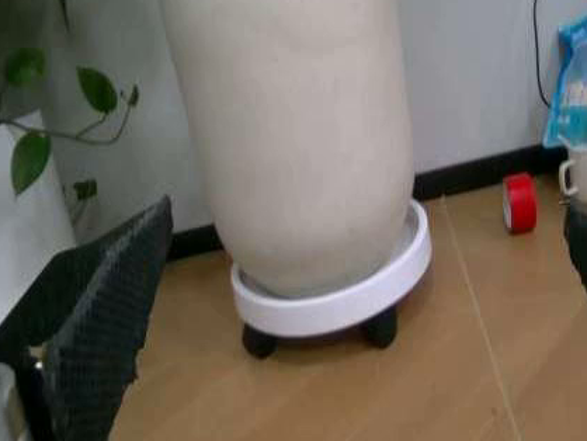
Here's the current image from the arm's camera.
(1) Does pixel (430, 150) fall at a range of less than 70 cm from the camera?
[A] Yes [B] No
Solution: B
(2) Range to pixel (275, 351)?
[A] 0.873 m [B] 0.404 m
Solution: A
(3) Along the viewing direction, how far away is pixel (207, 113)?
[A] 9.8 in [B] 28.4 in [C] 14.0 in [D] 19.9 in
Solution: B
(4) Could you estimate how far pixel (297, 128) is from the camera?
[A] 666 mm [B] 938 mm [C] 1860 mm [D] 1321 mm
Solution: A
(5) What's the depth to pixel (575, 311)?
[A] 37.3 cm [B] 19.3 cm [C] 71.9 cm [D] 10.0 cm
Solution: C
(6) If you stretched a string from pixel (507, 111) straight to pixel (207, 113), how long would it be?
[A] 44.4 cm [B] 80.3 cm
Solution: B
